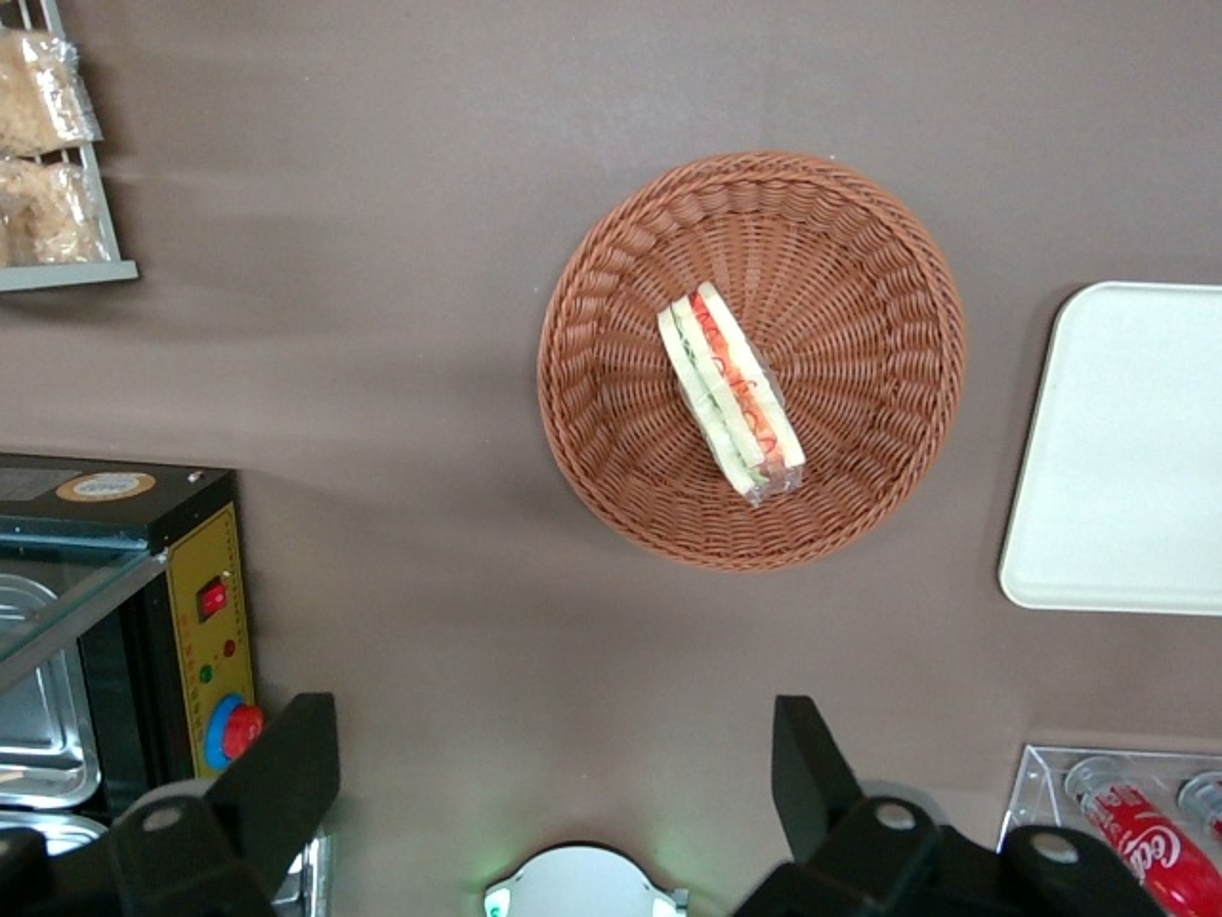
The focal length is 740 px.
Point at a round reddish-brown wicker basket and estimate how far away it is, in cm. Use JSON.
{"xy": [877, 287], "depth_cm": 52.8}
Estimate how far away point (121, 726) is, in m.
0.512
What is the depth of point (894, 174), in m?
0.520
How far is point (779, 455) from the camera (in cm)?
45.7
